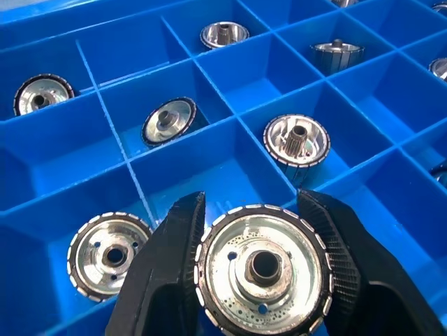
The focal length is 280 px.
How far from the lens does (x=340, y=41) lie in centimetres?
18.4

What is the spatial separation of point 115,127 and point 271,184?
0.326 ft

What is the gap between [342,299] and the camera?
0.220 ft

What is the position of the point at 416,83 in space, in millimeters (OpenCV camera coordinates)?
(121, -52, 166)

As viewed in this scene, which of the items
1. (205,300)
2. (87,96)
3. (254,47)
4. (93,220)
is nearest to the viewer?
(205,300)

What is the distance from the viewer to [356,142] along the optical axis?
152 millimetres

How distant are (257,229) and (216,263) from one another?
0.050 ft

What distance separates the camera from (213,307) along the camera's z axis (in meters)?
0.067

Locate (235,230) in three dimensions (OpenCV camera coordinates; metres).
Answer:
(0.005, 0.017, 0.078)

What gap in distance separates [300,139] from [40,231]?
0.134m

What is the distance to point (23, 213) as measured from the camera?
4.49 inches

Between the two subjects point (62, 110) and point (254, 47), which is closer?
point (62, 110)

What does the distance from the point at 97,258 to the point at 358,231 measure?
0.101 metres

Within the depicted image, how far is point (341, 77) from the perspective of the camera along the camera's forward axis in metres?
0.161

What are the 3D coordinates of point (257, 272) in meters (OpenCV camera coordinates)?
(0.010, 0.026, 0.069)

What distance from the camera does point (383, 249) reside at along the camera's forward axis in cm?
6.8

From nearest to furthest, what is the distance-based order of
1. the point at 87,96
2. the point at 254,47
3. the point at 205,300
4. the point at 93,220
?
the point at 205,300 < the point at 93,220 < the point at 87,96 < the point at 254,47

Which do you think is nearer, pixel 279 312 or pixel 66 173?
pixel 279 312

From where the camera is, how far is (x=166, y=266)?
6.5cm

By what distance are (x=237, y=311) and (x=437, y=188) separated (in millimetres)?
110

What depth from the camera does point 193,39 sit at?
0.676 ft

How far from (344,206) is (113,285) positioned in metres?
0.094

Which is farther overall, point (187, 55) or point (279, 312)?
point (187, 55)
